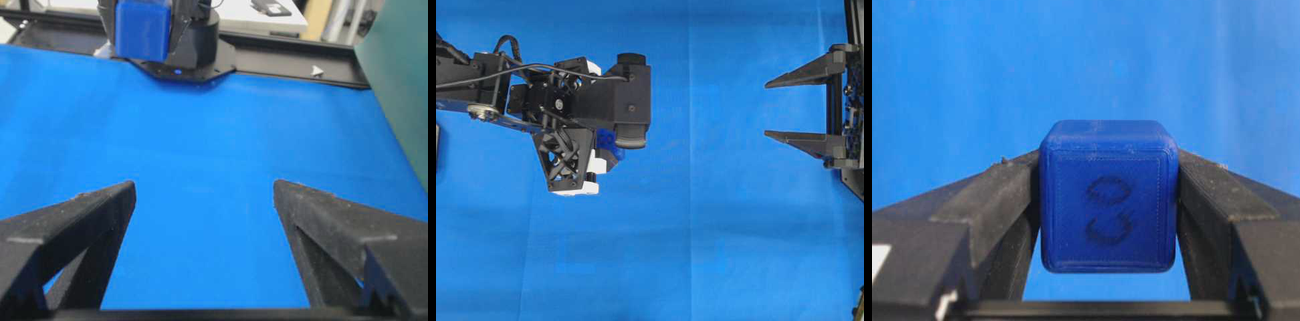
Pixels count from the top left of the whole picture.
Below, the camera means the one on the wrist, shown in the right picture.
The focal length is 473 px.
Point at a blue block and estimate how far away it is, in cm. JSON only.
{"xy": [1109, 195], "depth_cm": 13.1}
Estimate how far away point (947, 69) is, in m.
0.377
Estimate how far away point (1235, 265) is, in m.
0.093
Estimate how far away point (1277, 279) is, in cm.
7.8
